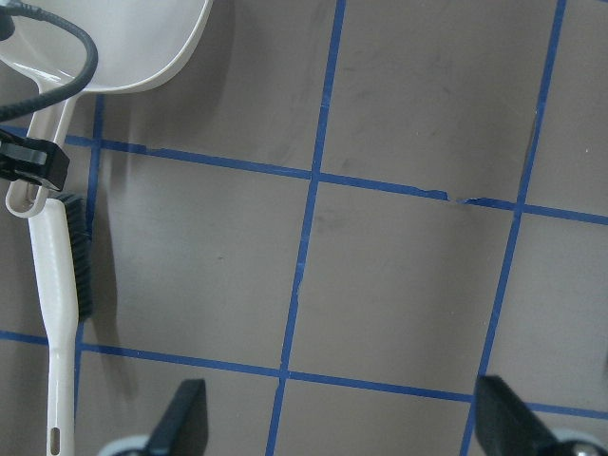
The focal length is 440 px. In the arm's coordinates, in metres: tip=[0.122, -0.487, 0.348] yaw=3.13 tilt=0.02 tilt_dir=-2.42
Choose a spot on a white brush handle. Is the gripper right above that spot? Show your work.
White brush handle: at (49, 233)
Spot straight below the gripper: (313, 254)
Offset right in the image ≈ -0.266 m
Offset up in the image ≈ 0.034 m
Image right, in the arm's axes = (cos(yaw), sin(yaw)) = (cos(3.13), sin(3.13)) = (-1.000, 0.012)
Image up, in the arm's axes = (-sin(yaw), cos(yaw)) = (-0.012, -1.000)
Move = offset right · image right + offset up · image up = -0.266 · (-1.000, 0.012) + 0.034 · (-0.012, -1.000) = (0.266, -0.037) m
Goal = tip + move = (0.122, -0.487) + (0.266, -0.037) = (0.388, -0.524) m
Distance to move = √(0.266² + (-0.037)²) = 0.269 m
Lined up (within 0.02 m)? 0.269 ≥ 0.02, so no
